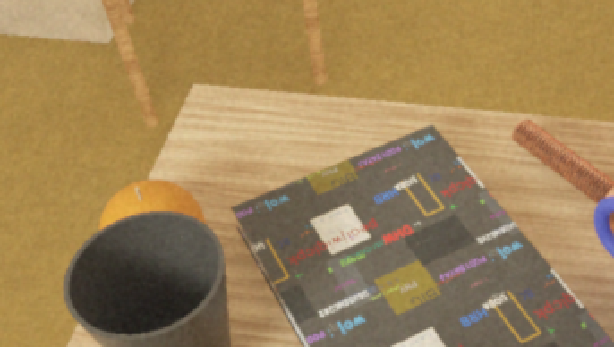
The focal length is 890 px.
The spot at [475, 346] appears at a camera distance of 0.52 m.
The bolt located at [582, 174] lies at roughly 0.60 m from the camera.
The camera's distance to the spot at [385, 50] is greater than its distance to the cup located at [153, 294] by 1.49 m.
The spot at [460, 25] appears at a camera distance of 2.09 m.
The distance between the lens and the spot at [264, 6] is 2.23 m.
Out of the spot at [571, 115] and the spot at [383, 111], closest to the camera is the spot at [383, 111].
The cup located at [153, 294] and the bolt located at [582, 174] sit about 0.30 m from each other.
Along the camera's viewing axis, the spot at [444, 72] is 1.99 m out.
